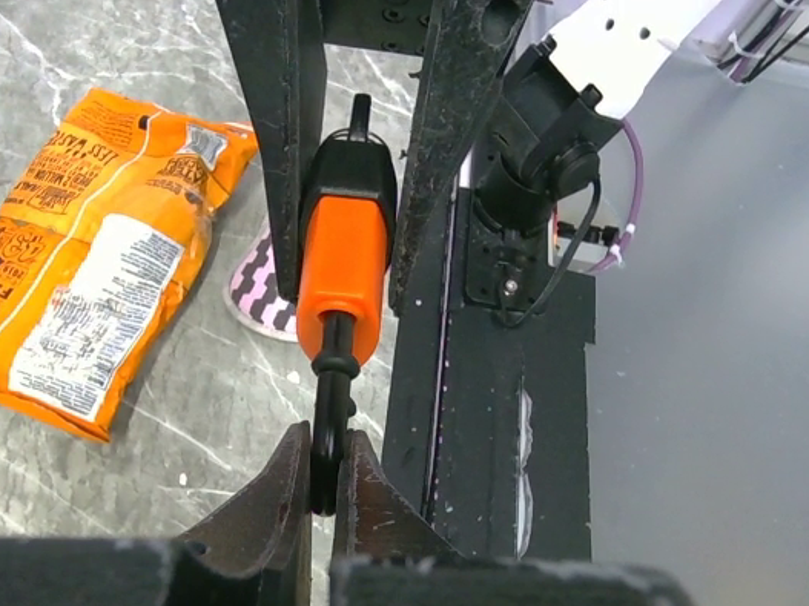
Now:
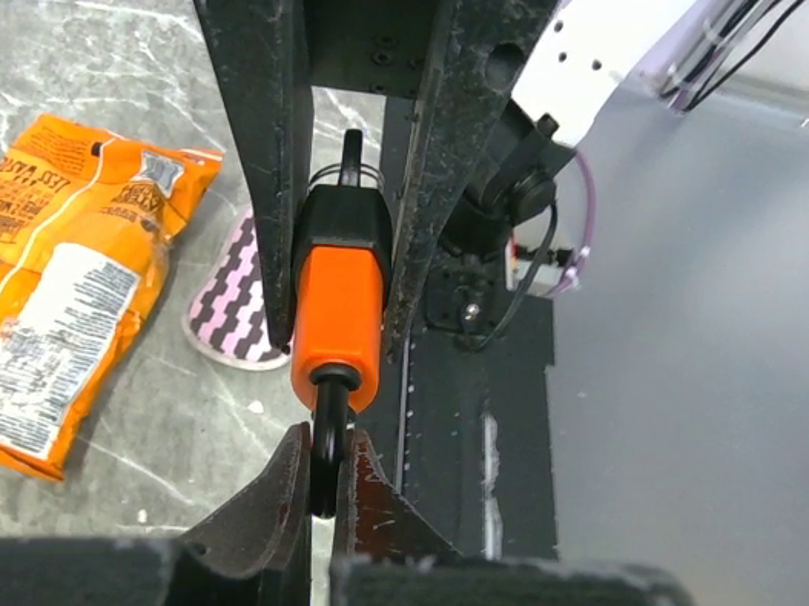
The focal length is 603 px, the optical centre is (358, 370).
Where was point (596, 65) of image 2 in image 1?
[644, 32]
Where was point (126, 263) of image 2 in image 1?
[171, 234]
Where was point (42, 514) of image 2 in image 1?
[89, 473]
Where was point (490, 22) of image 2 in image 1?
moved
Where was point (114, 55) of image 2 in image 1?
[161, 29]
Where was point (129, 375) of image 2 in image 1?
[173, 343]
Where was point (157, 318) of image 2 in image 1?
[200, 288]
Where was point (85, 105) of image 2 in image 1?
[133, 79]
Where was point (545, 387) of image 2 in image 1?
[584, 365]
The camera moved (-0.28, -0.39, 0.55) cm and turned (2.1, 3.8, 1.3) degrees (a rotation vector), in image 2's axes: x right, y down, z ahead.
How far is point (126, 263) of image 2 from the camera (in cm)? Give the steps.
Match in image 1: (171, 234)
Lens distortion: small
With the camera's turn undone = (171, 234) rotated by (-2.1, -3.8, -1.3) degrees = (125, 259)
Shift in y = 259 - 263 = -4 px, too small to triangulate
Depth by eye ~ 42.6 cm
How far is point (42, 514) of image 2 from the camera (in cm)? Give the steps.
Match in image 1: (89, 473)
Lens distortion: small
With the camera's turn undone = (89, 473) rotated by (-2.1, -3.8, -1.3) degrees = (40, 506)
Shift in y = 506 - 514 = -8 px, too small to triangulate
Depth by eye ~ 38.2 cm
